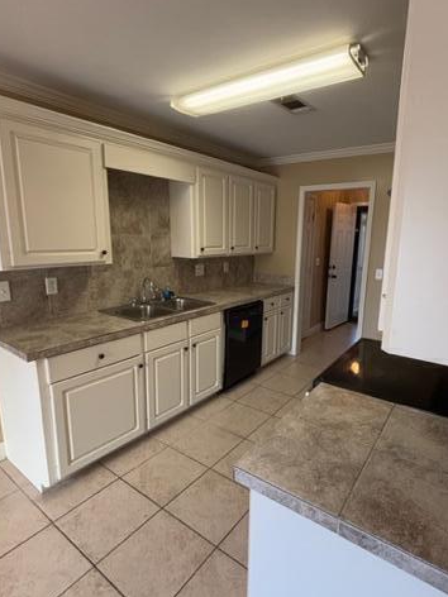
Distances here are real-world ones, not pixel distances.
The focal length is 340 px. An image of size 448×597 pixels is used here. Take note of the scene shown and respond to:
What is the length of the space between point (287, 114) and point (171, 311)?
70.8 inches

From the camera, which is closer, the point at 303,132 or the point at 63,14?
the point at 63,14

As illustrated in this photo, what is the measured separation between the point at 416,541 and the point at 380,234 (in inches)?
125

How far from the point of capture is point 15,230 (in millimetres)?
1939

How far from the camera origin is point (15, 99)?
205 cm

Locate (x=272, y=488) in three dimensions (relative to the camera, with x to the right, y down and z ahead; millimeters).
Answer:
(128, 489, 855)

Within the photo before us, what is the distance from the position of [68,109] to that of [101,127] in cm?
38

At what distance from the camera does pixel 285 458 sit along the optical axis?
3.15 feet

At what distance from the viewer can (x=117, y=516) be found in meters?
1.87

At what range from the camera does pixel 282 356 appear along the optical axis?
415 cm

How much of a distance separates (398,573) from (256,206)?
11.1ft

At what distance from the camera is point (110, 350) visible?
2.14m

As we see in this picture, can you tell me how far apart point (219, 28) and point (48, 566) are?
257cm

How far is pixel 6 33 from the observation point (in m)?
1.64

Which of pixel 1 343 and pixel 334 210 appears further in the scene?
pixel 334 210

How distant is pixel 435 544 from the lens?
26.7 inches

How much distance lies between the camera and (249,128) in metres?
2.85

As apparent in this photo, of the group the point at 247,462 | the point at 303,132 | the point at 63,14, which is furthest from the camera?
the point at 303,132

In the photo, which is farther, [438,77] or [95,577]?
[95,577]

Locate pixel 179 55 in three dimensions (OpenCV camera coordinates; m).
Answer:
(-0.22, -1.25, 1.75)

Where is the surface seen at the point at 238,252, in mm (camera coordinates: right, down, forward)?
(169, -488, 3555)

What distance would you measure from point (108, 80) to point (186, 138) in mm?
1188

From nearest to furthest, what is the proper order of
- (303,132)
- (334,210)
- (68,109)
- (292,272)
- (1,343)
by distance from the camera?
(1,343), (68,109), (303,132), (292,272), (334,210)
